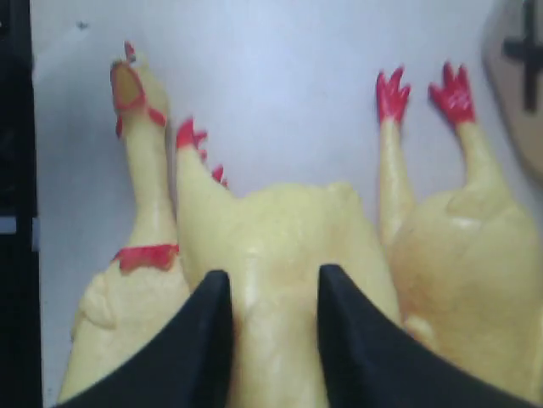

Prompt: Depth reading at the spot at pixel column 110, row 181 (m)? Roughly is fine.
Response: 0.31 m.

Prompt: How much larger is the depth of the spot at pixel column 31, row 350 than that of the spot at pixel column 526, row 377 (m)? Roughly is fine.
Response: 0.06 m.

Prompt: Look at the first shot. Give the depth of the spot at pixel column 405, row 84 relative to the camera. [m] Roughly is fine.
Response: 0.32 m.

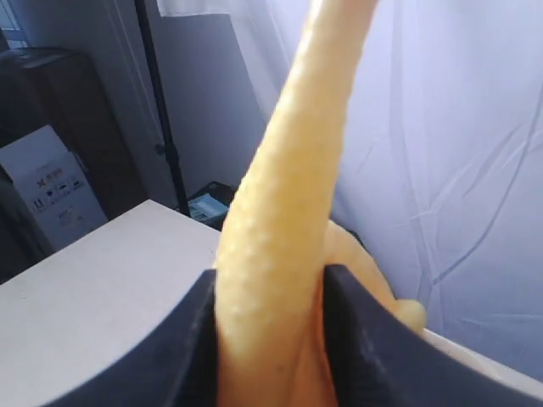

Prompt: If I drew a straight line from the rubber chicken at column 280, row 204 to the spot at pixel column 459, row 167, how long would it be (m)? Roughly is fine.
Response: 0.51 m.

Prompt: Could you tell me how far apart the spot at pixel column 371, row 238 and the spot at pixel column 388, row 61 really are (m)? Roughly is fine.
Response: 0.30 m.

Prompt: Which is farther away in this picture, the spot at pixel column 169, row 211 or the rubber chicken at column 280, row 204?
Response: The spot at pixel column 169, row 211.

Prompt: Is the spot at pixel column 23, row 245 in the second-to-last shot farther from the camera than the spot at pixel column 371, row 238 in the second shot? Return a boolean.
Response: False

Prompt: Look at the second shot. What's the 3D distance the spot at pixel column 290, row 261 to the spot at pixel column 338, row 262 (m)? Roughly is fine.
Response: 0.04 m.

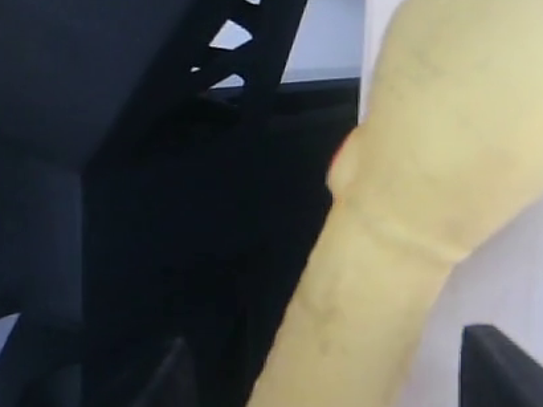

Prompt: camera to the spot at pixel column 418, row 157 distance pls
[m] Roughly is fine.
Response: 0.11 m.

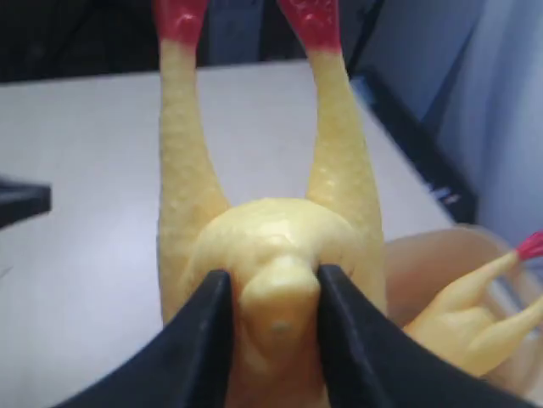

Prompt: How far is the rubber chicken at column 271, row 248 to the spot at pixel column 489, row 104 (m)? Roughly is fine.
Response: 0.88 m.

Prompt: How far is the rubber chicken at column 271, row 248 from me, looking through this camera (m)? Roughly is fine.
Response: 0.11 m.

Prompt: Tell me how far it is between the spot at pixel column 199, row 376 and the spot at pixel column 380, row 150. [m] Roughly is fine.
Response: 0.73 m.

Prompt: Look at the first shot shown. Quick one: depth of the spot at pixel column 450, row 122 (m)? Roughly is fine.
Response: 0.31 m.

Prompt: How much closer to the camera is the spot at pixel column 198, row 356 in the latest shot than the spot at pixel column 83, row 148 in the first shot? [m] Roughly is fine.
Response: 0.25 m.

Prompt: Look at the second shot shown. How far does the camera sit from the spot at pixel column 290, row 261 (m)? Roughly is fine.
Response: 0.09 m.

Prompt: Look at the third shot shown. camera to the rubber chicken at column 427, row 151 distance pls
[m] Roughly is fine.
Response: 0.11 m.

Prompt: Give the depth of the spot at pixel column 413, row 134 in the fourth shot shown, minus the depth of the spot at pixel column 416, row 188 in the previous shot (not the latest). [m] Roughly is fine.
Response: 0.97 m.

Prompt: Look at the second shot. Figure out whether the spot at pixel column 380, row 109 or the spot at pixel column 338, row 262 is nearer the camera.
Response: The spot at pixel column 338, row 262.

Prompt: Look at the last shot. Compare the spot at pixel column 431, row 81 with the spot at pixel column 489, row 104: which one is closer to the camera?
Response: The spot at pixel column 489, row 104.

